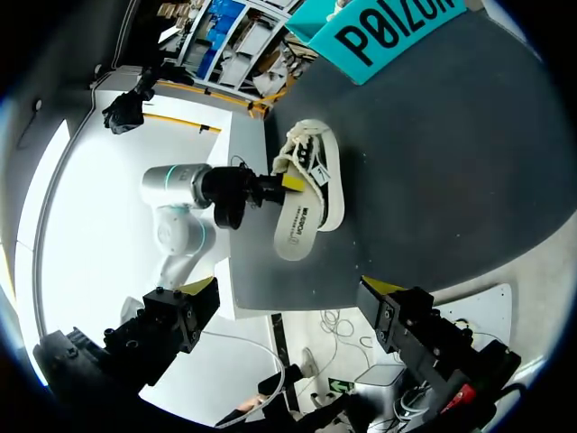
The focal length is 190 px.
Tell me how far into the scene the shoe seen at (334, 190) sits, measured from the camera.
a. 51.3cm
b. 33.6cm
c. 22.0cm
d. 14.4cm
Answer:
b. 33.6cm
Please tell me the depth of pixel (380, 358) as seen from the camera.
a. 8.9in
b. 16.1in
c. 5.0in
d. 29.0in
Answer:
d. 29.0in
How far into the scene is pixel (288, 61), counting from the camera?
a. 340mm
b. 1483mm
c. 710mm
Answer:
b. 1483mm
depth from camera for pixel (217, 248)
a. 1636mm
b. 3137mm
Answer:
a. 1636mm
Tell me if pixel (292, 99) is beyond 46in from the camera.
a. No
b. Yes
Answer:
a. No
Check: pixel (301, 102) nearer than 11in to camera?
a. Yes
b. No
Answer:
b. No
